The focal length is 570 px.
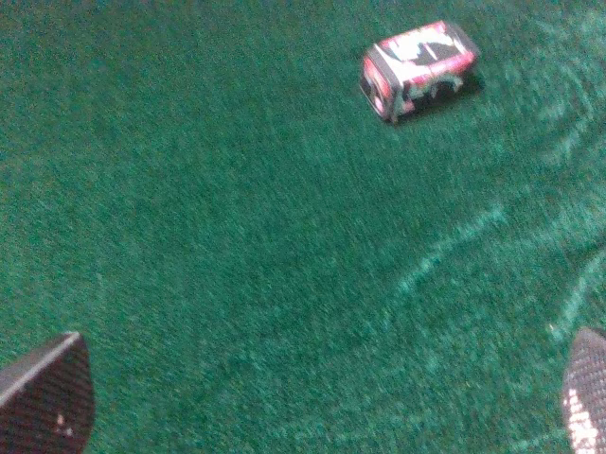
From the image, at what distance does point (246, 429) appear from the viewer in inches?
13.07

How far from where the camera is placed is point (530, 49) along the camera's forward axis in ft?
1.583

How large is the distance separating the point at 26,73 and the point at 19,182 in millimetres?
100

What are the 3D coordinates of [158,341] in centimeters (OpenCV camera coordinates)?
(-8.8, 7.2, 35.3)

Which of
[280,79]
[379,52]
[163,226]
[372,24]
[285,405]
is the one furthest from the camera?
[372,24]

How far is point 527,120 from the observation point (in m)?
0.446

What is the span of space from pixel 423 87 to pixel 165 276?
22.9 centimetres

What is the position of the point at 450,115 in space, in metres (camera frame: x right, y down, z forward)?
(0.113, -0.083, 0.445)

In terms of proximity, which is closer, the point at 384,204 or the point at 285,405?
the point at 285,405

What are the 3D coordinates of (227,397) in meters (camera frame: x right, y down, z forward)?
(-0.044, 0.102, 0.339)

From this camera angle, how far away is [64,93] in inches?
17.30

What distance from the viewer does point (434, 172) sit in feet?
1.377

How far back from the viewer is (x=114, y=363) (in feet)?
1.135

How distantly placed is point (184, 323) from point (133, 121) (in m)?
0.163

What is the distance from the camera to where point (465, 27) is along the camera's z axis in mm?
491

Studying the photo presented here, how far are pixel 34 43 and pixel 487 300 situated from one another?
39.3 centimetres

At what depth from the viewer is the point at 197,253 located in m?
0.381

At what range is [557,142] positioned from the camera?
0.438 m

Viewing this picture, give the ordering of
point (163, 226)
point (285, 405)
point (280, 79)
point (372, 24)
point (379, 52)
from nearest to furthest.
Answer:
point (285, 405)
point (163, 226)
point (379, 52)
point (280, 79)
point (372, 24)

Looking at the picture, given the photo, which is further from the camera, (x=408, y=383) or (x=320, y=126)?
(x=320, y=126)

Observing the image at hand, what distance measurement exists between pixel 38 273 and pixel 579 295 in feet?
1.147

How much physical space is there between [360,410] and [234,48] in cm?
29.6

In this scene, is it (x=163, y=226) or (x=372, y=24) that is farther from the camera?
(x=372, y=24)
